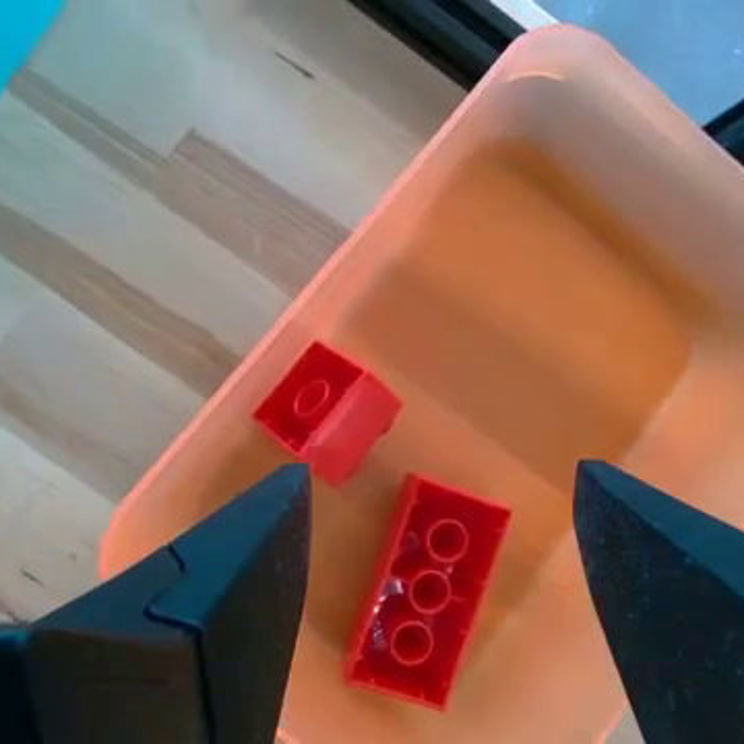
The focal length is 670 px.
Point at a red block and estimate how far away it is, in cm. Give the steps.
Pixel: (418, 618)
Endpoints: (391, 694), (459, 492)
Span in pixels = sqrt((459 - 391)**2 + (694 - 492)**2) = 213 px
Actual span ~ 6.5 cm
Depth = focal length * actual span / span in pixels = 670 * 6.5 / 213 = 20.4 cm
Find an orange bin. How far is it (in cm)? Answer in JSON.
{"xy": [583, 292], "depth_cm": 24.0}
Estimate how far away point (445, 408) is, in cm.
23.2
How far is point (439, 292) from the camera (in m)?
0.233
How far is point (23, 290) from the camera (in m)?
0.216
